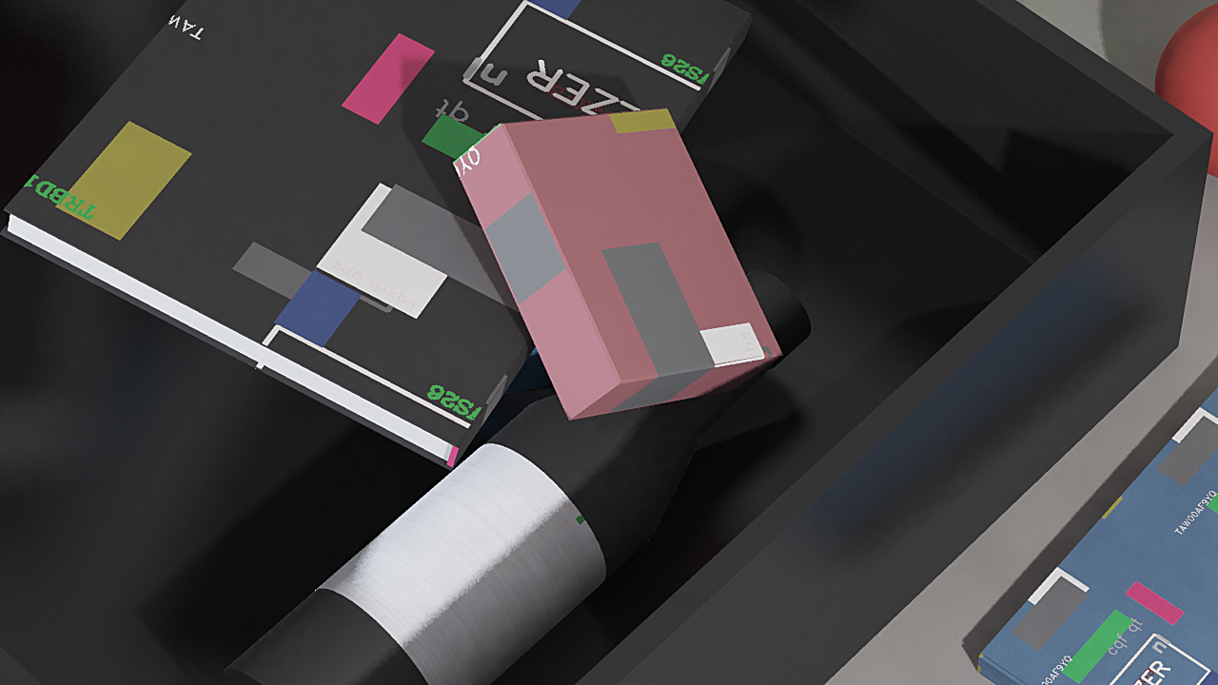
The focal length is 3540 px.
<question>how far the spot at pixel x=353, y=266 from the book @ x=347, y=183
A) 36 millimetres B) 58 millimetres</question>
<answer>A</answer>
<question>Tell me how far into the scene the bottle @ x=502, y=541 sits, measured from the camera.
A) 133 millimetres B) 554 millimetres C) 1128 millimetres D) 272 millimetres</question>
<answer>C</answer>
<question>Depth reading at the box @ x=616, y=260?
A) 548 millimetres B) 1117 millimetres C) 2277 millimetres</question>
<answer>B</answer>
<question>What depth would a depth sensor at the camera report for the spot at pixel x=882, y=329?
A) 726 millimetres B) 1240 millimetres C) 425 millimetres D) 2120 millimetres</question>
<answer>B</answer>
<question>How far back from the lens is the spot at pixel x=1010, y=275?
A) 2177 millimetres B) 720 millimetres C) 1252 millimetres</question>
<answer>C</answer>
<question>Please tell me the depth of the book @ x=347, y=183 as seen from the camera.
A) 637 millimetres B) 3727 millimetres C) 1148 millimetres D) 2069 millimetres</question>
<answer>C</answer>
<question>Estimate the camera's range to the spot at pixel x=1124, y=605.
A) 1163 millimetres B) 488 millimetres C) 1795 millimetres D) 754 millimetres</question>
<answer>A</answer>
